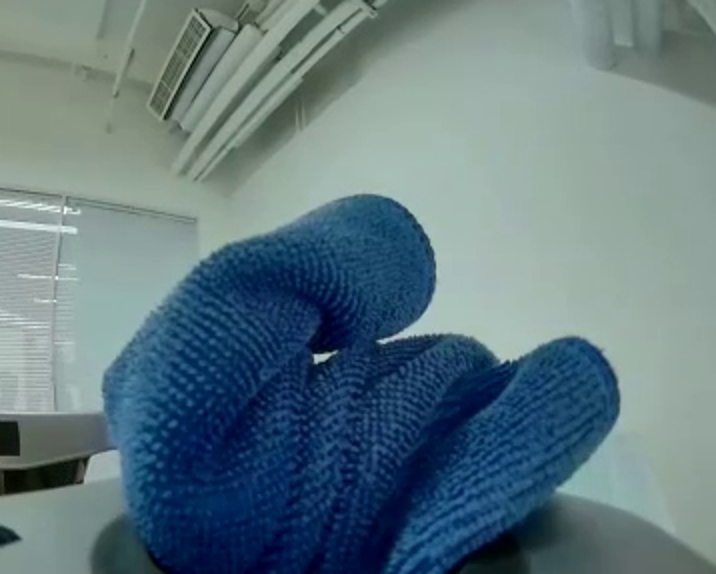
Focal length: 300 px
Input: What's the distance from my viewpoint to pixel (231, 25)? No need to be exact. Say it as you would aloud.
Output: one hundred thirty-six centimetres
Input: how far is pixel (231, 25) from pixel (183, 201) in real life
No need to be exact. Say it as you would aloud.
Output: one hundred forty-nine centimetres
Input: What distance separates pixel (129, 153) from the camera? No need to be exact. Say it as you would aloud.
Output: one hundred ninety-seven centimetres
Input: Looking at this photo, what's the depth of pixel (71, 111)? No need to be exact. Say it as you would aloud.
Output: one hundred sixty centimetres
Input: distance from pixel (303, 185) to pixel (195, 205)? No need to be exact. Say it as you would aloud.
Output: one hundred twenty centimetres
